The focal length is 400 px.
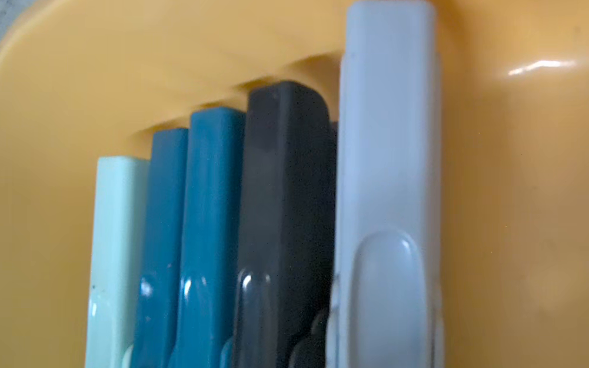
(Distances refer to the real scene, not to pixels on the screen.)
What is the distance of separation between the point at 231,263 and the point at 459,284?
6.9cm

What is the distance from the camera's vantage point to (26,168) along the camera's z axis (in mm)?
179

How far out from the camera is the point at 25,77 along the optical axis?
163mm

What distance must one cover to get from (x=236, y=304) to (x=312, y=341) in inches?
0.98

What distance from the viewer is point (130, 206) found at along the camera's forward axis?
0.550ft

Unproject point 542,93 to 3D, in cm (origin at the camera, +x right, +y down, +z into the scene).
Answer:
(6.4, -2.2, 9.4)

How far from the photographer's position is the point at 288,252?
4.32 inches

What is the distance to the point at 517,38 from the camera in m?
0.092

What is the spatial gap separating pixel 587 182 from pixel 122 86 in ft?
0.502

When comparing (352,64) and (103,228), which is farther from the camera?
(103,228)

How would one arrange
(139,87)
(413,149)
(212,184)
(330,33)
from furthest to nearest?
(139,87) > (212,184) > (330,33) > (413,149)

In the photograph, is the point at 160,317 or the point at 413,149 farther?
the point at 160,317

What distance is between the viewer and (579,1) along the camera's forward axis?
79 millimetres

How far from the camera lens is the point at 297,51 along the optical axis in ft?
0.393

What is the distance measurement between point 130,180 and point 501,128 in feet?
0.443

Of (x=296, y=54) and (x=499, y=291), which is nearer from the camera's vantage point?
(x=499, y=291)

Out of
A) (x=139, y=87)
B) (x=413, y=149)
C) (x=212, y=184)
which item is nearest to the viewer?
(x=413, y=149)

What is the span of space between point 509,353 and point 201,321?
92 mm

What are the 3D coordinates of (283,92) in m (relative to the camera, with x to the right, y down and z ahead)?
(-0.002, -0.023, 0.115)

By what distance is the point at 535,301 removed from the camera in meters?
0.091

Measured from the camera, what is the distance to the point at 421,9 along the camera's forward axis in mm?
85

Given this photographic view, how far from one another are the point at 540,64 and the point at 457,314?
6.8cm

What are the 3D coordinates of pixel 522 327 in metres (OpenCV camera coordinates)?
(0.060, 0.036, 0.093)
